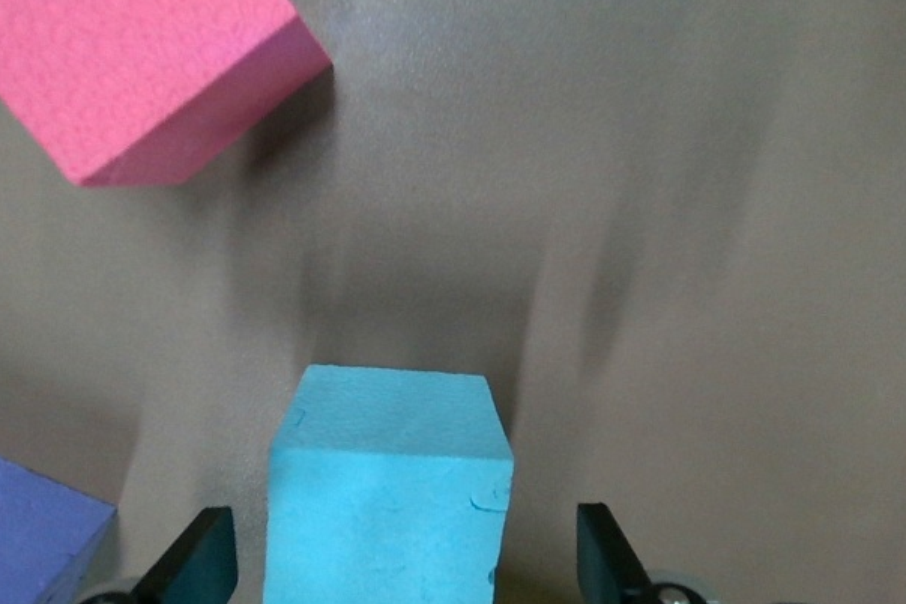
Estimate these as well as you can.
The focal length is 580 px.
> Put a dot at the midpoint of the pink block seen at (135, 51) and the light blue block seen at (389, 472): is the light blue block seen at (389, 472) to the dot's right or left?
right
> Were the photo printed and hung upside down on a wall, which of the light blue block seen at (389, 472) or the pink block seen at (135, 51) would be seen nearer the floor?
the pink block
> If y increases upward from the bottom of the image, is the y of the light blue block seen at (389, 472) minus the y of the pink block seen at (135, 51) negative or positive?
negative
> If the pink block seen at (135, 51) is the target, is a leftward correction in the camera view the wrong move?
no
